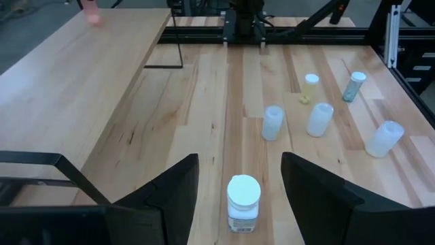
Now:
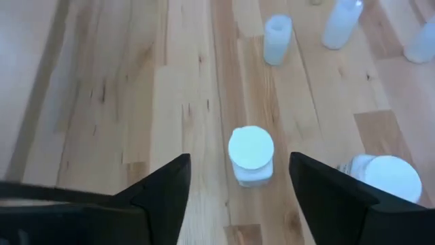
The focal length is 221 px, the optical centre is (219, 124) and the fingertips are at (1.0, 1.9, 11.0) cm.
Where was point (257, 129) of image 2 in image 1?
[251, 178]
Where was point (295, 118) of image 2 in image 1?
[280, 181]
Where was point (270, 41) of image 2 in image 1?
[268, 123]
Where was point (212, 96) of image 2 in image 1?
[217, 155]
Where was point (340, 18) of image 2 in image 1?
[318, 116]
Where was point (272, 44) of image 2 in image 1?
[268, 125]
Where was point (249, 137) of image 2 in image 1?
[244, 181]
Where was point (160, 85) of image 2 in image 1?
[178, 139]
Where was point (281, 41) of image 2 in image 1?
[276, 124]
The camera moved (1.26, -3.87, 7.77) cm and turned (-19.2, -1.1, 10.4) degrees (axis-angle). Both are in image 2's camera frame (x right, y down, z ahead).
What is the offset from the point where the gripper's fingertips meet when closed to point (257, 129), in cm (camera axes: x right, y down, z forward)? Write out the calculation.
Same point in image 1: (251, 178)
Lens distortion: small
Without the rotation = (251, 178) rotated by (19.2, 1.1, -10.4) degrees = (257, 96)
Parallax in y = 96 - 129 = -33 px
Pixels from centre = 96 - 124 = -28 px
Depth = (focal length * move down - pixels from centre * move ahead) / parallax = (221 * (-3.87) - (-28) * 7.77) / (-33) = (-855.27 - (-217.56)) / (-33) = -637.71 / (-33) = 19.3 cm
Right of the camera = (x - centre x) * depth / focal length = (257 - 219) * 19.3 / 221 = 3.3 cm
Down from the camera = (y - centre y) * depth / focal length = (129 - 124) * 19.3 / 221 = 0.4 cm
Offset = (right, down, depth) - fingertips = (3.3, 0.4, 19.3) - (1.0, 1.9, 11.0) = (2.3, -1.5, 8.3) cm
Would closing now pinch that exact spot? no
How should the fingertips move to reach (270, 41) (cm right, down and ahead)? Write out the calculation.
Same point in image 1: (268, 123)
Lens distortion: small
Without the rotation = (268, 123) rotated by (19.2, 1.1, -10.4) degrees = (268, 36)
Parallax in y = 36 - 41 = -5 px, too small to triangulate
Depth by eye ~ 27.6 cm
Right of the camera = (x - centre x) * depth / focal length = (270 - 219) * 27.6 / 221 = 6.4 cm
Down from the camera = (y - centre y) * depth / focal length = (41 - 124) * 27.6 / 221 = -10.4 cm
Offset = (right, down, depth) - fingertips = (6.4, -10.4, 27.6) - (1.0, 1.9, 11.0) = (5.4, -12.3, 16.6) cm
Would closing now pinch that exact spot? no
